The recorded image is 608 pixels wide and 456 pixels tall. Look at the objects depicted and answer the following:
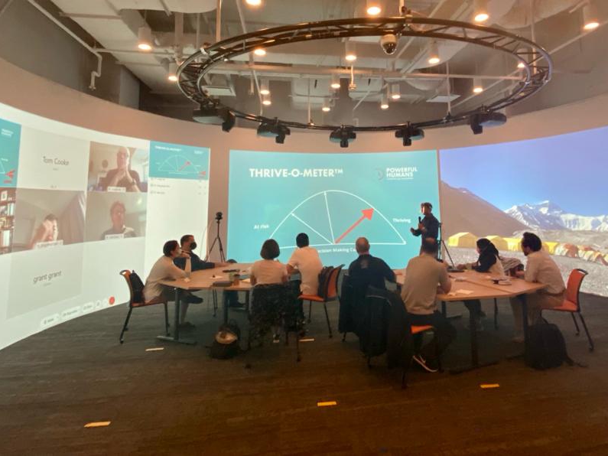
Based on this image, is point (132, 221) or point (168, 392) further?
point (132, 221)

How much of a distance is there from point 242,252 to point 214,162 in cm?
214

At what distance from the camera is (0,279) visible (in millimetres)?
3914

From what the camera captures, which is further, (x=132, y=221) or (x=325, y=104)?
(x=325, y=104)

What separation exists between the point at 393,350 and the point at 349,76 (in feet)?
16.6

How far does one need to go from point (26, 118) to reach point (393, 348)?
546 cm

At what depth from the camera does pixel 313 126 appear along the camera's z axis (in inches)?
242

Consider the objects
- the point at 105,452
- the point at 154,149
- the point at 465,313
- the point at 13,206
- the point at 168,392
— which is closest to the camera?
the point at 105,452

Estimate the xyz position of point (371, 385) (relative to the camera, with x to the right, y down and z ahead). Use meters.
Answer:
(0.66, 1.54, 2.95)

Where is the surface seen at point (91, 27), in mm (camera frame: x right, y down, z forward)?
(-3284, -3105, 4868)

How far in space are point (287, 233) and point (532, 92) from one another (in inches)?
212

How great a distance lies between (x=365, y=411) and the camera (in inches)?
101

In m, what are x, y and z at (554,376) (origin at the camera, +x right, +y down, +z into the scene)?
(2.56, 1.51, 2.99)

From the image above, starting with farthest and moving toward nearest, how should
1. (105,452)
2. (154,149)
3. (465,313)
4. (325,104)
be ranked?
(325,104) > (154,149) > (465,313) > (105,452)

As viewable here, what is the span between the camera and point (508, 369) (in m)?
3.16

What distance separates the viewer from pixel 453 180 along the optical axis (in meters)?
7.38

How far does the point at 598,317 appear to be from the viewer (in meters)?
4.66

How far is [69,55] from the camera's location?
558 centimetres

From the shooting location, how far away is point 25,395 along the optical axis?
295 centimetres

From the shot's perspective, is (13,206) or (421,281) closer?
(421,281)

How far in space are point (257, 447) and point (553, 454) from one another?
6.73 feet

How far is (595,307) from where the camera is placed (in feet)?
16.9

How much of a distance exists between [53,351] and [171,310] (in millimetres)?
1721
